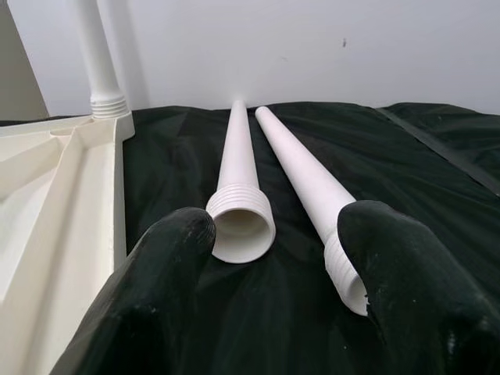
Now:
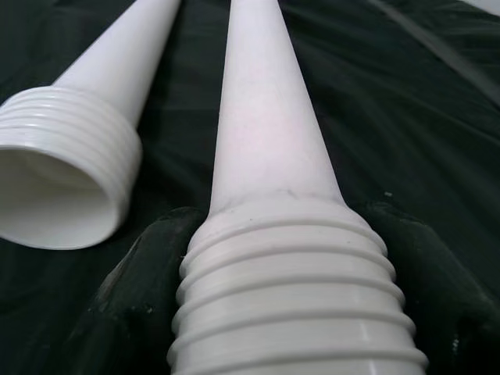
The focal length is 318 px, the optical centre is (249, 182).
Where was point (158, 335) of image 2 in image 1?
[321, 271]
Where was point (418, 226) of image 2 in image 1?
on the gripper
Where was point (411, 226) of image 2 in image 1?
on the gripper
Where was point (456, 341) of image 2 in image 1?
on the gripper
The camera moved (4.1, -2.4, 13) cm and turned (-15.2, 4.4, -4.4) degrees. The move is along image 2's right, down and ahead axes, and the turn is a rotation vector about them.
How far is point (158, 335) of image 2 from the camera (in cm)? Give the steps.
In image 1: (321, 271)
Lens distortion: small
Without the rotation = (321, 271) rotated by (15.2, -4.4, 4.4) degrees = (290, 188)
Disparity in y = 188 - 335 = -147 px
Pixels from centre = 188 - 182 = 6 px
Depth = (focal length * move down - pixels from centre * move ahead) / disparity = (318 * (-2.4) - 6 * 13) / (-147) = (-763.2 - 78) / (-147) = -841.2 / (-147) = 5.7 cm
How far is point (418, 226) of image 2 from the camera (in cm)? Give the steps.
In image 1: it moves with the camera, so can't triangulate
Depth: about 6.9 cm
